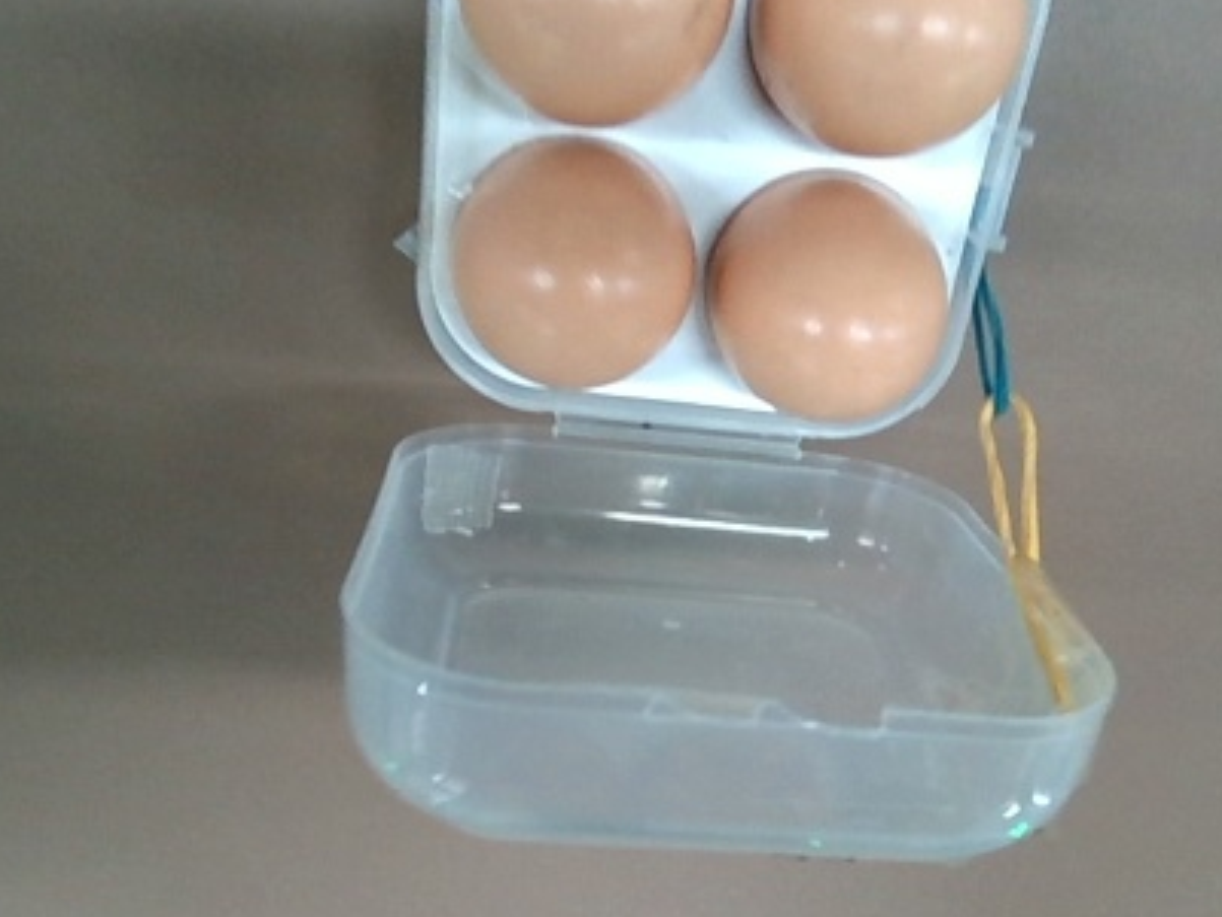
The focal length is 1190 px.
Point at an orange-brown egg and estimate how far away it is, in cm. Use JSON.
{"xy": [571, 236], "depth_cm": 19.0}
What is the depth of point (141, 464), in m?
0.260
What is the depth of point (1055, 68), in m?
0.234
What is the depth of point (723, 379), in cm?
21.7
